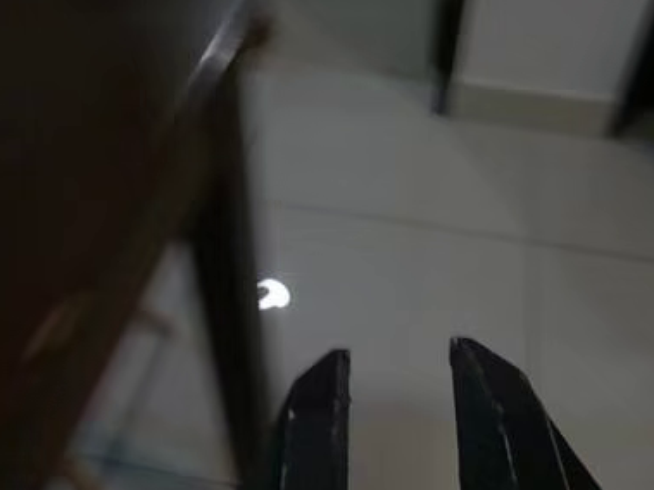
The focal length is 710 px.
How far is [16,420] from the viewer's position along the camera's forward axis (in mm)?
238

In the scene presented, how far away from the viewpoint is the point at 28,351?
10.07 inches

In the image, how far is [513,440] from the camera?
0.260 feet

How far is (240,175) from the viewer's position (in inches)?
17.99

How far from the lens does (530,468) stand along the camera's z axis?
7.6 centimetres

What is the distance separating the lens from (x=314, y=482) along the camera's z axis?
75mm

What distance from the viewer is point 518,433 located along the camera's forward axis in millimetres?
80

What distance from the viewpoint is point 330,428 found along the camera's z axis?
0.083 m
